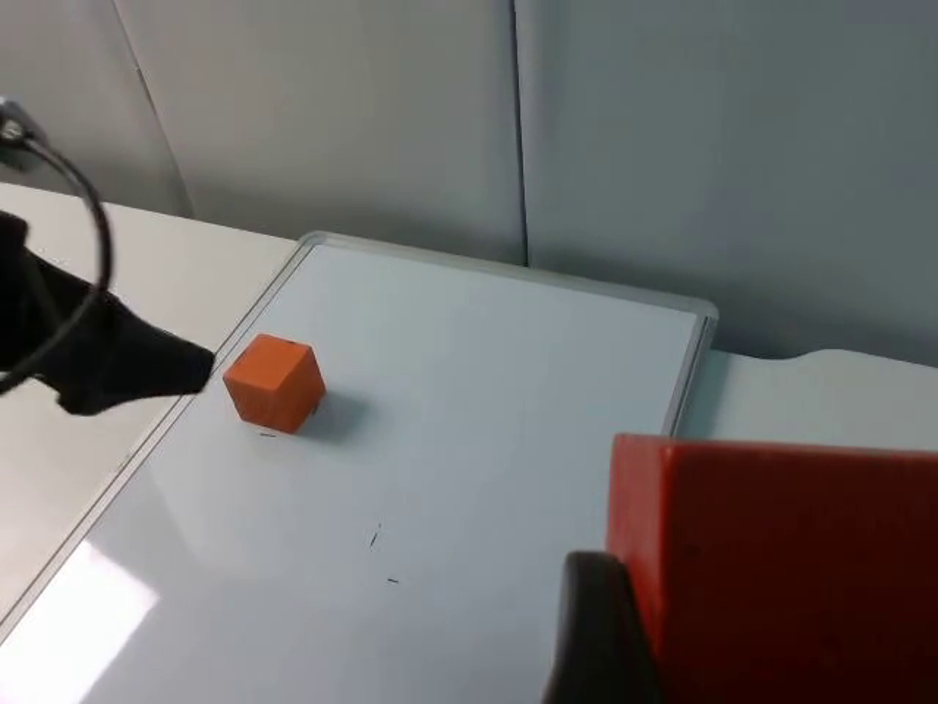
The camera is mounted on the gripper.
- Can I get the width of the orange cube located at (x=274, y=382) (cm)? Answer in a sentence.
- The breadth of the orange cube located at (x=274, y=382) is about 7.0 centimetres.
- In the actual world, the red cube located at (x=792, y=563) is how far from the orange cube located at (x=274, y=382) (cm)? Answer in a sentence.
- The vector from the red cube located at (x=792, y=563) to the orange cube located at (x=274, y=382) has a length of 59.1 centimetres.
